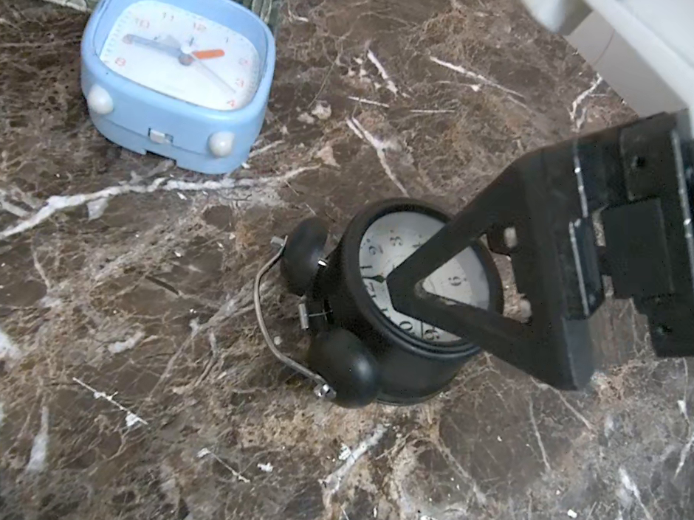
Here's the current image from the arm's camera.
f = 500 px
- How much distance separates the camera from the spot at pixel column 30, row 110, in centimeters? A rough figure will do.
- It's 25 centimeters away.
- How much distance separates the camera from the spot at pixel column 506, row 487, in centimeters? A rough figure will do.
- Somewhere near 24 centimeters.
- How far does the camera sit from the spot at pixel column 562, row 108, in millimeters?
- The camera is 444 millimeters from the spot at pixel column 562, row 108.
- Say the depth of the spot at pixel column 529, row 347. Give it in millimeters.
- The depth is 159 millimeters.
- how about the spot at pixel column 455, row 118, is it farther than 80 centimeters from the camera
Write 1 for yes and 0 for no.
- 0
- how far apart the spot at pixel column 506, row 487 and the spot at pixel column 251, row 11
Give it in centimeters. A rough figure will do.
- Roughly 27 centimeters in a straight line.
